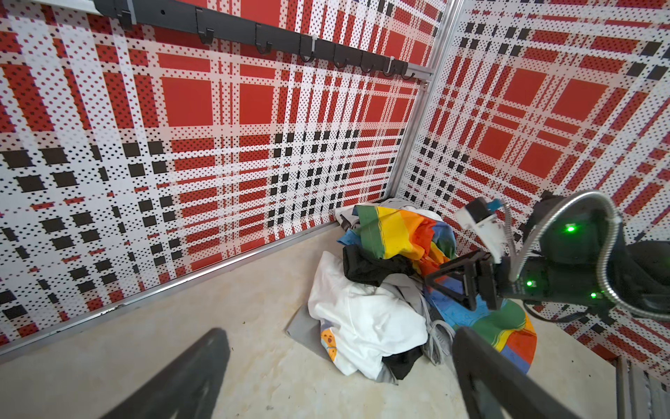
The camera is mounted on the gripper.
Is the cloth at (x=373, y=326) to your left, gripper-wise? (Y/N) N
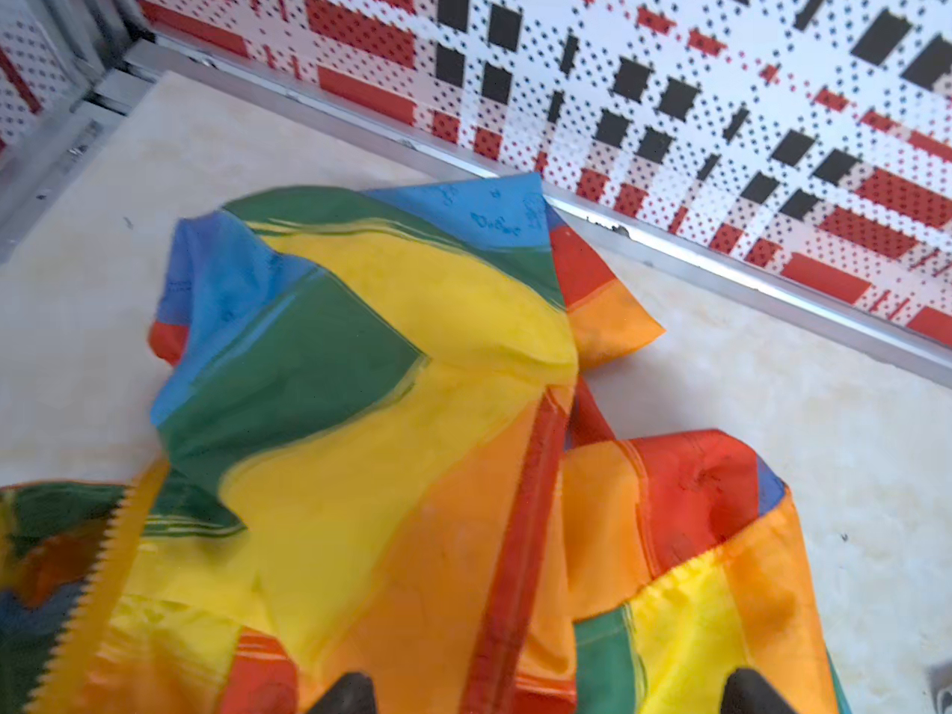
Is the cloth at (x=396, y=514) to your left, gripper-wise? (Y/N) Y
